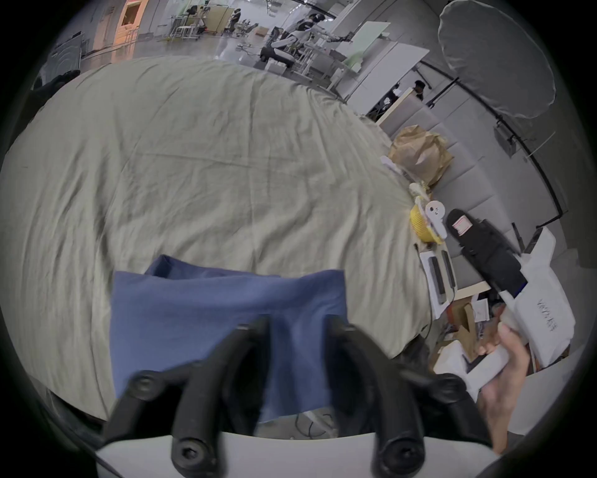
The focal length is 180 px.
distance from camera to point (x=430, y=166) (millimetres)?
~601 mm
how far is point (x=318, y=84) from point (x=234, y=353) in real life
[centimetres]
~426.6 cm
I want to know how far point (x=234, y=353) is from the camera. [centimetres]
~6.7 cm
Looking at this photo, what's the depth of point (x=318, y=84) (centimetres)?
~275.4 cm
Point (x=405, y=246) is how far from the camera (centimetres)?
~43.2 cm
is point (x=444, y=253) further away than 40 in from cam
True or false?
False
